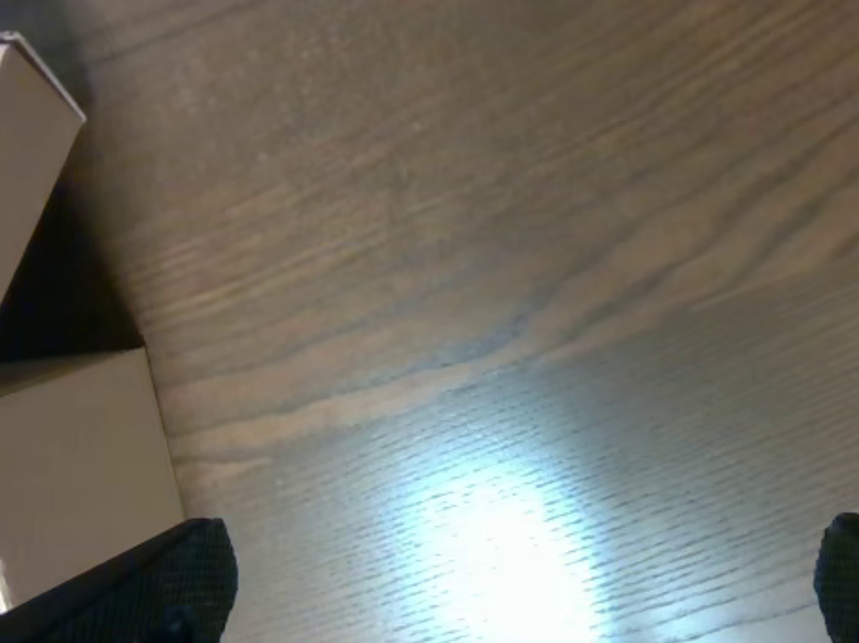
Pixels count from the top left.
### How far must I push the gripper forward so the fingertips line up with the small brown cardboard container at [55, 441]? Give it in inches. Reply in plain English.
The forward distance from the fingertips along the gripper's pointing direction to the small brown cardboard container at [55, 441] is 5.0in.

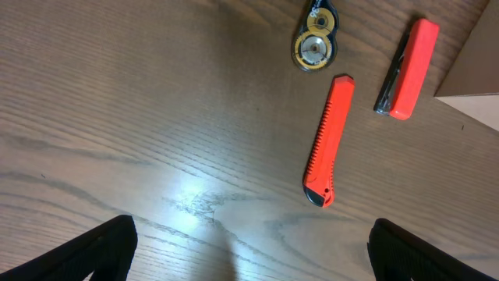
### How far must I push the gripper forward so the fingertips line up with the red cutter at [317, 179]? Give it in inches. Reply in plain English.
The forward distance from the fingertips along the gripper's pointing direction to the red cutter at [317, 179] is 6.5in.

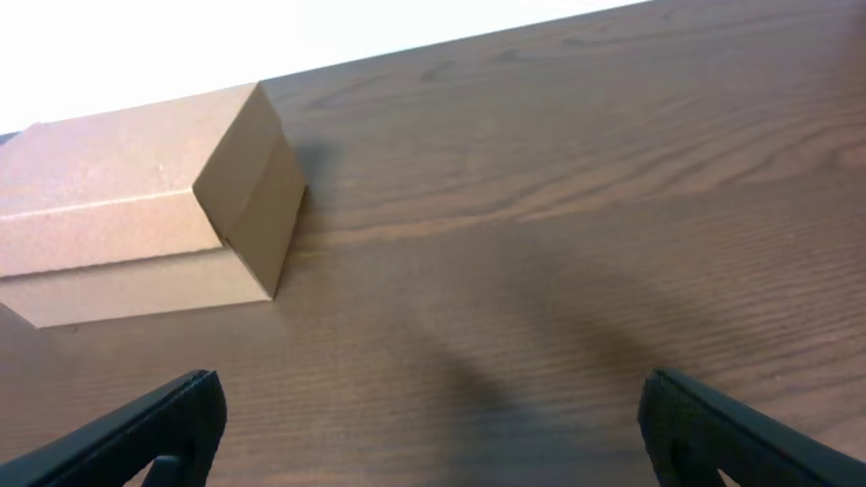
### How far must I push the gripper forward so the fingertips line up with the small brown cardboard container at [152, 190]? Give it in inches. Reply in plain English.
The forward distance from the fingertips along the gripper's pointing direction to the small brown cardboard container at [152, 190] is 6.2in.

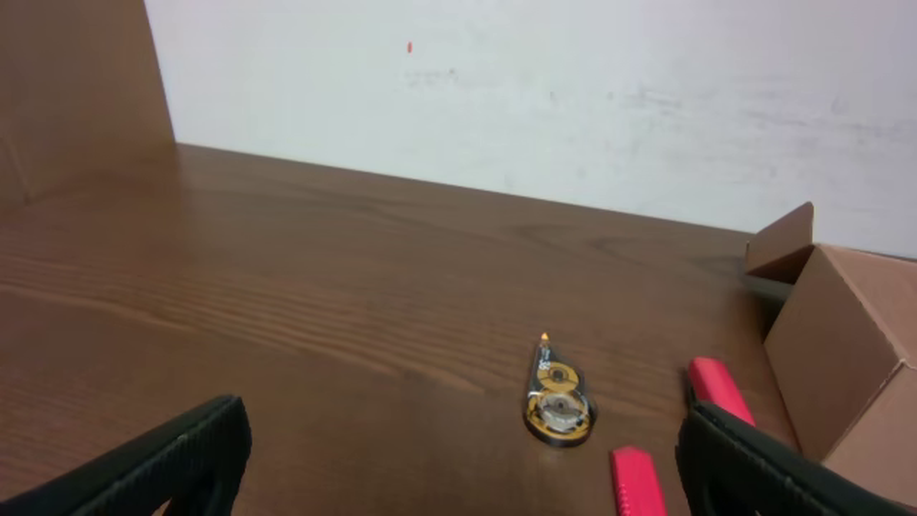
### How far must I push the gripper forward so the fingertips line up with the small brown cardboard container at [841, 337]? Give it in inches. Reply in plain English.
The forward distance from the fingertips along the gripper's pointing direction to the small brown cardboard container at [841, 337] is 6.6in.

